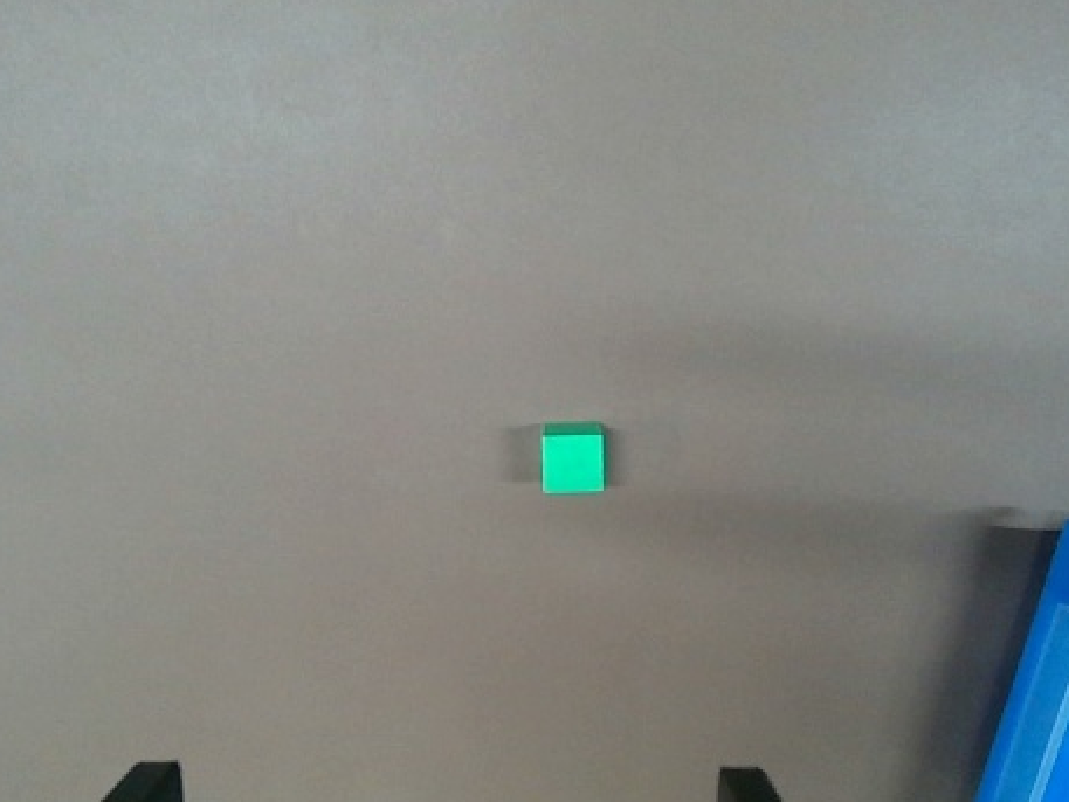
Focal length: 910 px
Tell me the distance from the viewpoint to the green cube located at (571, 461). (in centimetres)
50.7cm

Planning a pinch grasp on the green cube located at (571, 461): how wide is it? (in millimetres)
36mm

